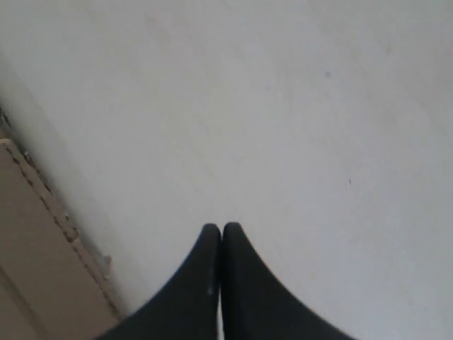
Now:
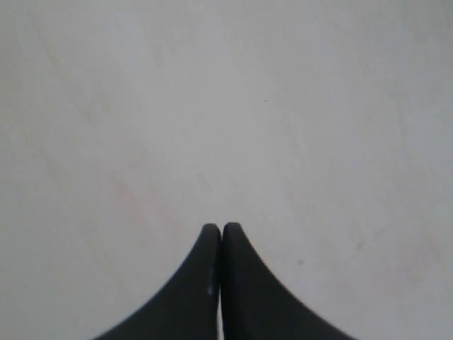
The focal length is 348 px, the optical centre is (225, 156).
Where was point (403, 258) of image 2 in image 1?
[442, 66]
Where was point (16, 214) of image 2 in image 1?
[74, 58]
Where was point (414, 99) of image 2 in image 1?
out of view
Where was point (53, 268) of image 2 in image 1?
[114, 101]
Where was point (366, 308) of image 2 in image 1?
[402, 118]
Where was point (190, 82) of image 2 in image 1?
out of view
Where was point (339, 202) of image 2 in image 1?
[370, 15]
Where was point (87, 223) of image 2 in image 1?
[133, 60]
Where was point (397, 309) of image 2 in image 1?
[436, 117]
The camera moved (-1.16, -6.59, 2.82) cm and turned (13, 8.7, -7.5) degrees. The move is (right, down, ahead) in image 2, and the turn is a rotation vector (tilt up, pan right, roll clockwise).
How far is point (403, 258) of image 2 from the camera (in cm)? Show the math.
Match in image 1: (442, 66)
Lens distortion: small
With the camera's turn undone = (442, 66) rotated by (-13, -8.7, 7.5) degrees = (375, 173)
Parallax in y = 173 - 258 = -85 px
Pixels from centre = 173 - 156 = 17 px
Depth = (focal length * move down - pixels from centre * move ahead) / parallax = (348 * (-6.59) - 17 * 2.82) / (-85) = (-2293.32 - 47.94) / (-85) = -2341.26 / (-85) = 27.5 cm
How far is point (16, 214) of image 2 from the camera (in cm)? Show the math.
Match in image 1: (74, 58)
Lens distortion: small
With the camera's turn undone = (74, 58) rotated by (-13, -8.7, 7.5) degrees = (25, 112)
Parallax in y = 112 - 214 = -102 px
Pixels from centre = 112 - 156 = -44 px
Depth = (focal length * move down - pixels from centre * move ahead) / parallax = (348 * (-6.59) - (-44) * 2.82) / (-102) = (-2293.32 - (-124.08)) / (-102) = -2169.24 / (-102) = 21.3 cm
